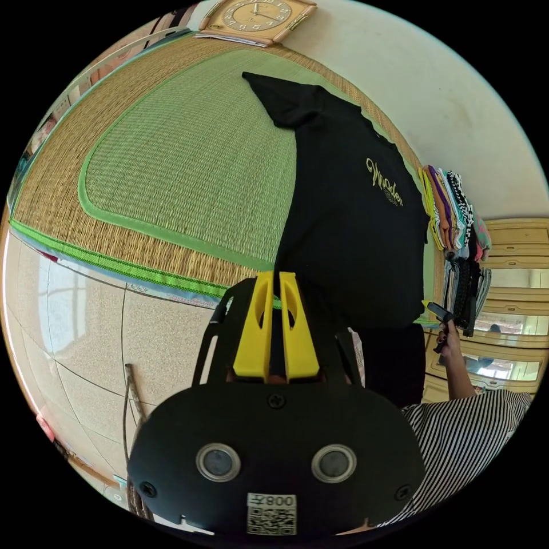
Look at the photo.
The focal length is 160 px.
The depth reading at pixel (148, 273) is 14.9 cm.
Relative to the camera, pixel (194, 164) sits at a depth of 16.4 cm.
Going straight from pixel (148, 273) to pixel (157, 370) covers 76.4 cm.
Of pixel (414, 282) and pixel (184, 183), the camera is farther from pixel (414, 282).
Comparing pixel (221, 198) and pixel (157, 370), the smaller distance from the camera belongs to pixel (221, 198).
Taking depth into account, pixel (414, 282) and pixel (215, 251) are 56.2 cm apart.
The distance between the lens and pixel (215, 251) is 18.0 cm.
